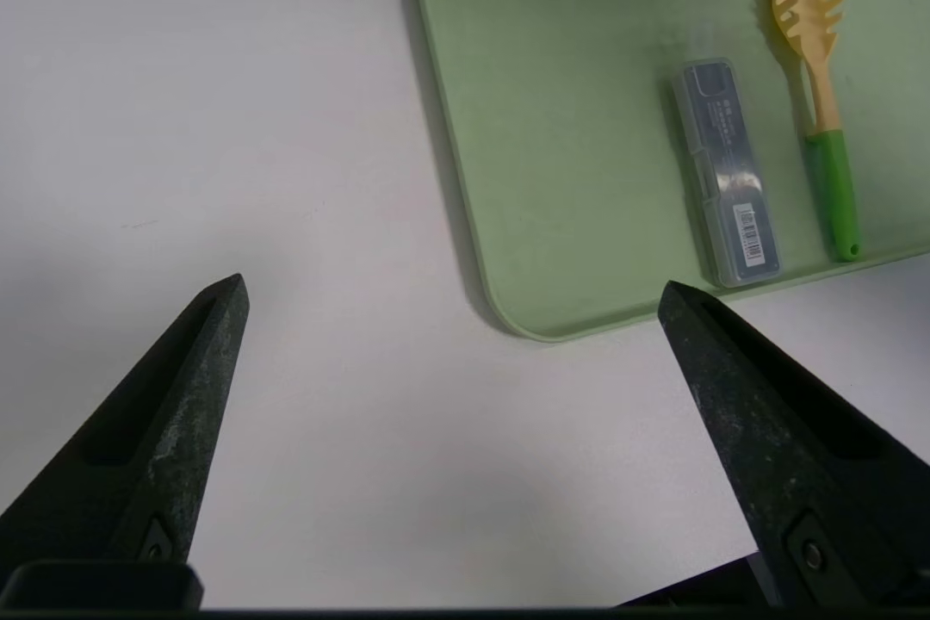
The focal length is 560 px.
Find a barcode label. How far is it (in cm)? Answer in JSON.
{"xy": [744, 212], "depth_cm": 29.8}
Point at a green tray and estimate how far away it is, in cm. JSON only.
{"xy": [557, 67], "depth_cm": 29.6}
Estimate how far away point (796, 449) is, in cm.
7.7
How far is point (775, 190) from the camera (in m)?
0.322
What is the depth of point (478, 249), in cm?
27.5
